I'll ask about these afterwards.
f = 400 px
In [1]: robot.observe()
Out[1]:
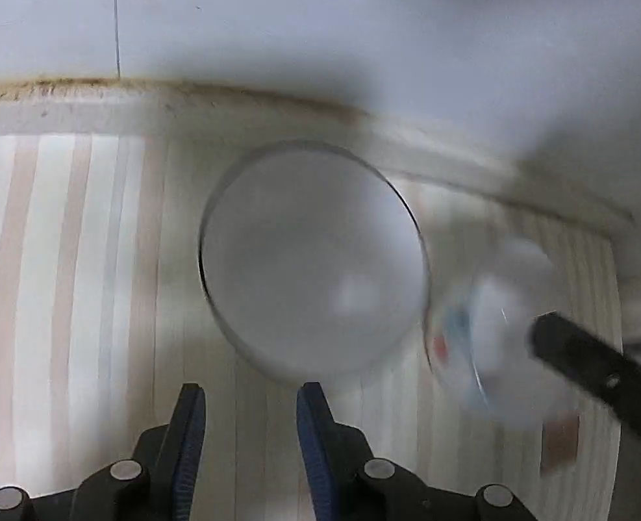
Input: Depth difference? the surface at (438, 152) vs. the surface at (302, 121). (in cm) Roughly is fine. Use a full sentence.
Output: The extra depth of the surface at (438, 152) over the surface at (302, 121) is 5 cm.
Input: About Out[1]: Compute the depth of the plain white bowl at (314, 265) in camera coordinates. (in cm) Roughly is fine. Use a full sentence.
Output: The plain white bowl at (314, 265) lies at roughly 23 cm from the camera.
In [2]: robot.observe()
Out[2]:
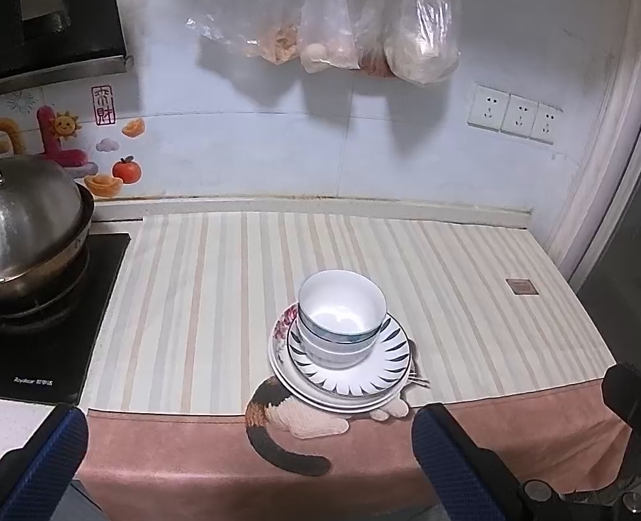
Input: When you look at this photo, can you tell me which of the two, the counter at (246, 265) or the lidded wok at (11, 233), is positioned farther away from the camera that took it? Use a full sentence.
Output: Out of the counter at (246, 265) and the lidded wok at (11, 233), the one further from the camera is the counter.
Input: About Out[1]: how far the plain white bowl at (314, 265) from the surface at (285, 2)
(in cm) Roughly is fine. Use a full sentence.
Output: As the crow flies, the plain white bowl at (314, 265) to the surface at (285, 2) is 14 cm.
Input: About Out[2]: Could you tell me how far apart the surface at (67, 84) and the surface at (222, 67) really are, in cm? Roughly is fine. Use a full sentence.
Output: The direct distance between the surface at (67, 84) and the surface at (222, 67) works out to 30 cm.
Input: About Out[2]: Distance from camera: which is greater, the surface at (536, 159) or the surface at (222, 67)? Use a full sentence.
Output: As for the surface at (536, 159) and the surface at (222, 67), the farther away is the surface at (536, 159).
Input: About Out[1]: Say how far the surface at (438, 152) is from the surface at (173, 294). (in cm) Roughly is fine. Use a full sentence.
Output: The vector from the surface at (438, 152) to the surface at (173, 294) has a length of 21 cm.
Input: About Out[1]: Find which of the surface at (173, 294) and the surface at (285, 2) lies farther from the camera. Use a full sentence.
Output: Measured from the camera, the farther of the surface at (173, 294) and the surface at (285, 2) is the surface at (173, 294).
